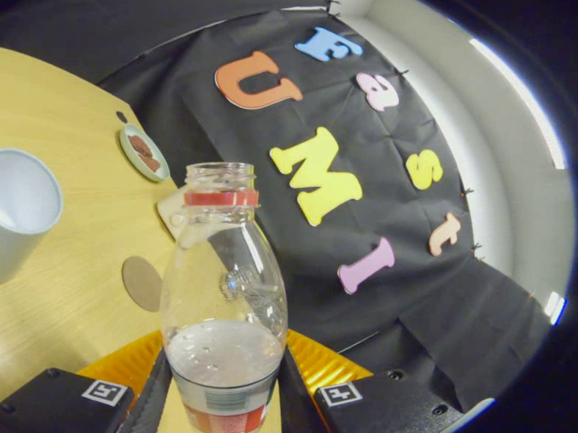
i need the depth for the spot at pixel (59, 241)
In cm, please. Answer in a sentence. The z-distance from the camera to the spot at pixel (59, 241) is 18 centimeters.
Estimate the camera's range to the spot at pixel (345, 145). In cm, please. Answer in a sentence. The range from the camera to the spot at pixel (345, 145) is 96 centimeters.
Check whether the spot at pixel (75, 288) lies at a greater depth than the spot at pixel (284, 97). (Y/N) N
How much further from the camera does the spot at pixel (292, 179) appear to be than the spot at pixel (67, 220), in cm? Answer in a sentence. Taking the spot at pixel (67, 220) as the reference, the spot at pixel (292, 179) is farther away by 70 centimeters.
